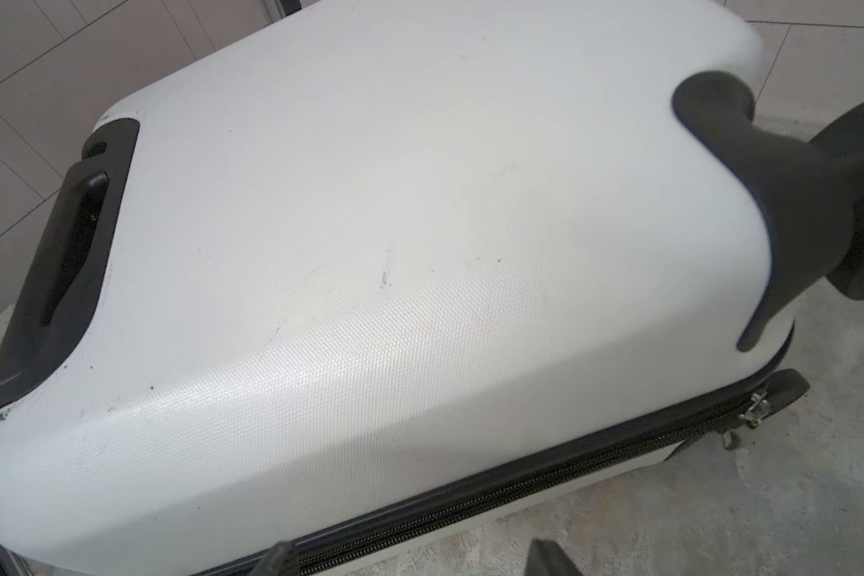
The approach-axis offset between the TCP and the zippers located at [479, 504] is 7.0 cm.
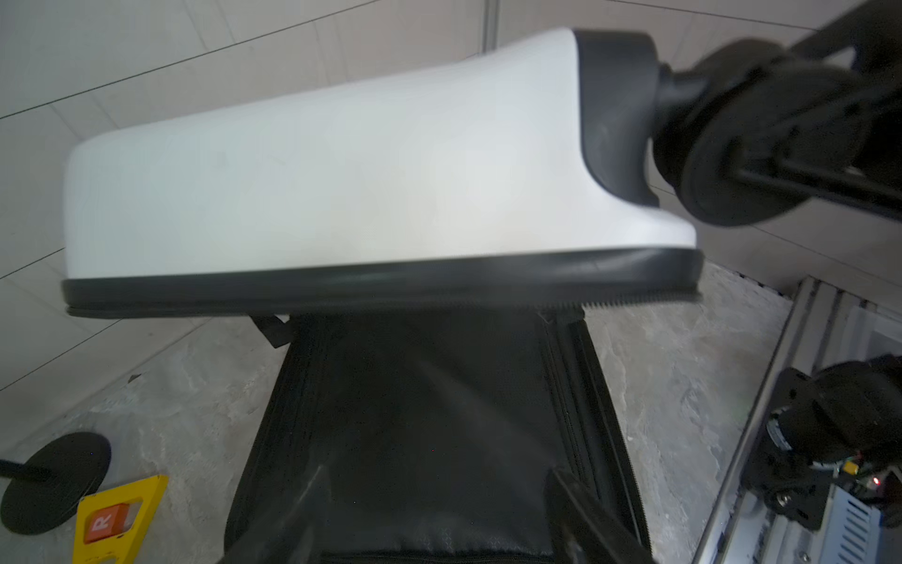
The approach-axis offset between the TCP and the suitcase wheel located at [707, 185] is 8.1 cm.
